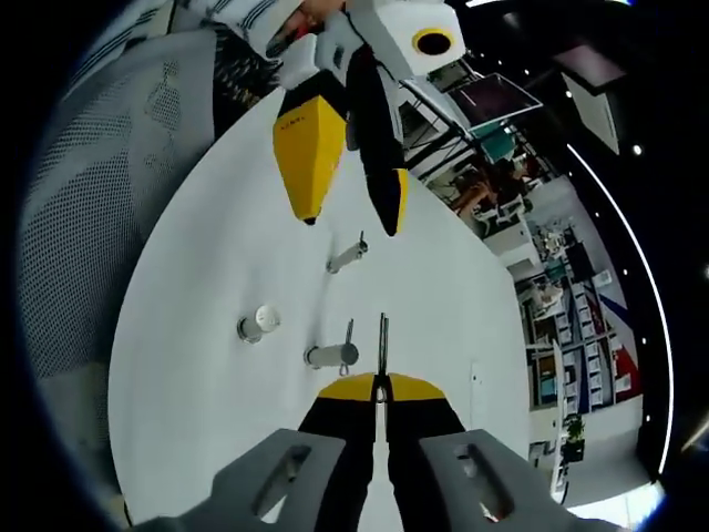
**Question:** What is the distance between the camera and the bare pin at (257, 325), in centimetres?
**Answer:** 15

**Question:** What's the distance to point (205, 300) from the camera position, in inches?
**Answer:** 7

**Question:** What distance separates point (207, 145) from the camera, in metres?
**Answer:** 0.22

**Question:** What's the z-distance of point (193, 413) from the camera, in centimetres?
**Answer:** 13

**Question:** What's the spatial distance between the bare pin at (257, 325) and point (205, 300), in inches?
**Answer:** 3

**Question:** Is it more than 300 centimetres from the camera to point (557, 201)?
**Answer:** Yes

